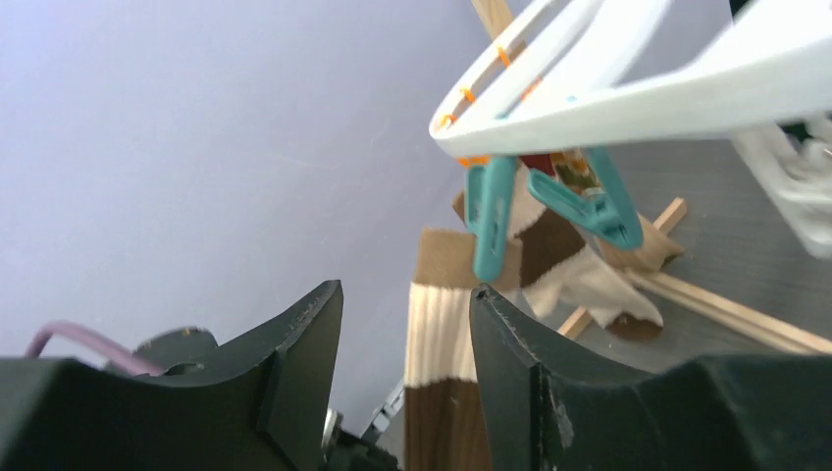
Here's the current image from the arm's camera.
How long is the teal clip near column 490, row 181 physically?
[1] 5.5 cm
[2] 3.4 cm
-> [1]
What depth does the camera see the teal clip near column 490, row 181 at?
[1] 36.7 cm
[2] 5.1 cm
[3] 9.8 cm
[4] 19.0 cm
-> [4]
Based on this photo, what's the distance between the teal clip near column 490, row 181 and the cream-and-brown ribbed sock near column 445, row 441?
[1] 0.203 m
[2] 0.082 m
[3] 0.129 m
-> [3]
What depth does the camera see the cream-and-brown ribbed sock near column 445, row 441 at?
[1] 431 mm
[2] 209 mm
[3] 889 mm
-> [2]
